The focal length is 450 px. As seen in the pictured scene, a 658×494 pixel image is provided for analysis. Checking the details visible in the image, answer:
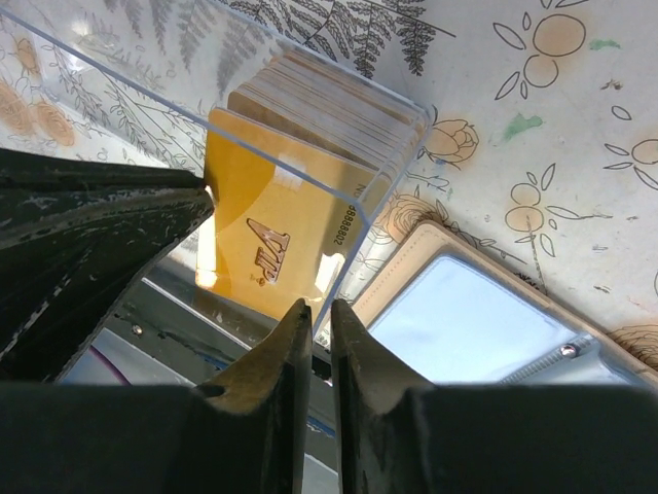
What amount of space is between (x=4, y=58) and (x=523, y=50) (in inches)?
10.26

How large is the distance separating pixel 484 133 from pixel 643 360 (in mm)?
111

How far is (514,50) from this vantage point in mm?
129

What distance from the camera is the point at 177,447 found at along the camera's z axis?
1.31 inches

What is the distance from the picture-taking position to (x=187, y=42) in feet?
0.583

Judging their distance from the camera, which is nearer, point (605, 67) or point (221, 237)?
point (605, 67)

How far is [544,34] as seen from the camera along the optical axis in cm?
12.3

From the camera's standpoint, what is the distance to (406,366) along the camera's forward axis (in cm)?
8.9

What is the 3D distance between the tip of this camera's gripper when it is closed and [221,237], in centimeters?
4.2

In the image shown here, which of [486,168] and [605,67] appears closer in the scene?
[605,67]

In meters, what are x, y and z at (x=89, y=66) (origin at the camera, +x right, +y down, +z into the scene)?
(-0.115, -0.087, 0.211)

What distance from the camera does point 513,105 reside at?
13.8cm

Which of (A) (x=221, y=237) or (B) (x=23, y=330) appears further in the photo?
(A) (x=221, y=237)

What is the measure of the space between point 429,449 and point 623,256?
151mm

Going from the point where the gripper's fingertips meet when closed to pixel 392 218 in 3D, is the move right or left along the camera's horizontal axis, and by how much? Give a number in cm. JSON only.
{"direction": "right", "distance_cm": 2.9}

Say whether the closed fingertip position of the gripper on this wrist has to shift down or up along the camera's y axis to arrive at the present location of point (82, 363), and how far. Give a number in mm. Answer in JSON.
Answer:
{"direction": "down", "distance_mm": 118}

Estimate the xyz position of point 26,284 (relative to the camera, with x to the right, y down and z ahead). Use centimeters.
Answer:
(-7.4, 0.9, 10.7)

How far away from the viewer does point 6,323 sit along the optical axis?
106 mm

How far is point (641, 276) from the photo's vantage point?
0.152 meters

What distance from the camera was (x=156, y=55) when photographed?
0.189 m

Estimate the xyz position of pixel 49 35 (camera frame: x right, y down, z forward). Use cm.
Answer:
(-13.2, -10.0, 20.8)

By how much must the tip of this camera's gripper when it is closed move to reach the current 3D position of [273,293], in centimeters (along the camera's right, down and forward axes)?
(-1.7, -0.3, 1.4)

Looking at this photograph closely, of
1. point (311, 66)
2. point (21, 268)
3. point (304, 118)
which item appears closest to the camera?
point (21, 268)

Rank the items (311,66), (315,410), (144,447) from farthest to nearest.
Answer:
(315,410)
(311,66)
(144,447)

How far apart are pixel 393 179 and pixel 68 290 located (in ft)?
0.313

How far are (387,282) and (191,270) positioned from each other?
138 mm

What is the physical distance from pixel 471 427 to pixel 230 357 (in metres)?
0.321
